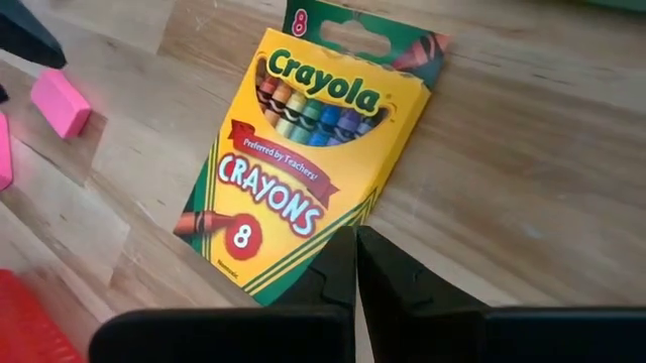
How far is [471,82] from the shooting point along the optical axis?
0.11 meters

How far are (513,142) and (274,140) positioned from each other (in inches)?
3.38

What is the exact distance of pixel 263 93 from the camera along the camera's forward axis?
138 millimetres

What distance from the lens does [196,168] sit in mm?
155

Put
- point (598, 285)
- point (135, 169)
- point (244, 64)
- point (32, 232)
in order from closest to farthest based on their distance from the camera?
point (598, 285)
point (244, 64)
point (135, 169)
point (32, 232)

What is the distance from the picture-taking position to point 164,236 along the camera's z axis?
0.16m

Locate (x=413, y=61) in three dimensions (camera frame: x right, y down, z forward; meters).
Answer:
(0.030, -0.043, 0.115)

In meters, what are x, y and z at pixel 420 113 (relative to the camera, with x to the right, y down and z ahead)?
(0.032, -0.024, 0.115)

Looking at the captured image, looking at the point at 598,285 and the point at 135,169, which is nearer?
the point at 598,285

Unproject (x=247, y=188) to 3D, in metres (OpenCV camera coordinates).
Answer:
(-0.034, 0.002, 0.137)

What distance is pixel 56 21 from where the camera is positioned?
0.22 meters

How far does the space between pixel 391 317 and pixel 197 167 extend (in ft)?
0.39

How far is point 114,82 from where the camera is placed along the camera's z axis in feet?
0.62

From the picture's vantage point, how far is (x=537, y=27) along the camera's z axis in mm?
102

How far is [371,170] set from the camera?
11.6 cm

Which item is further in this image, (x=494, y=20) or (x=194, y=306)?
(x=194, y=306)

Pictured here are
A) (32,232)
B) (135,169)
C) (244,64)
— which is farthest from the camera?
(32,232)

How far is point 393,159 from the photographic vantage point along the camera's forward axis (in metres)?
0.12

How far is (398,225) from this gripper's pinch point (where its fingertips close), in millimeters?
15

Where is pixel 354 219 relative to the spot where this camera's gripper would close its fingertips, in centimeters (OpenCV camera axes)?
(-0.1, -0.6, 0.8)

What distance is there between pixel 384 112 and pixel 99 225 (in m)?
0.17

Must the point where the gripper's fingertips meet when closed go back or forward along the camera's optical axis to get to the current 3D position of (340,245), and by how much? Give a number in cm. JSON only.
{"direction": "back", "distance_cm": 2.1}

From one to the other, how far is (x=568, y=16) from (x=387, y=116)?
0.06 meters

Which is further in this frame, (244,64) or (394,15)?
(244,64)

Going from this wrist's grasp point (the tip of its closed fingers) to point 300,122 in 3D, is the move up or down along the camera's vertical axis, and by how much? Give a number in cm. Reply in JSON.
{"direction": "up", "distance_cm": 4.2}

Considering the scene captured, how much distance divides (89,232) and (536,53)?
22.7 cm

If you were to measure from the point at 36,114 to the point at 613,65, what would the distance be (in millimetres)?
307
